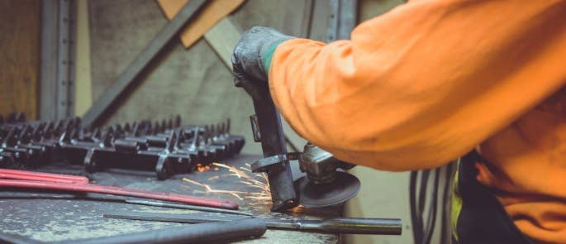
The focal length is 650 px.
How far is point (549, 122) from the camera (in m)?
0.85
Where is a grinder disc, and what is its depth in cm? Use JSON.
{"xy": [326, 191], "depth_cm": 119.3}
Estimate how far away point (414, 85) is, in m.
0.82
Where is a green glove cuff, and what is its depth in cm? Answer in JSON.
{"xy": [269, 55], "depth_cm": 104.7}
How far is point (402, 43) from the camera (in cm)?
82.3
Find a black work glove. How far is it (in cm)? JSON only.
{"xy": [255, 59], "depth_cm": 109.1}
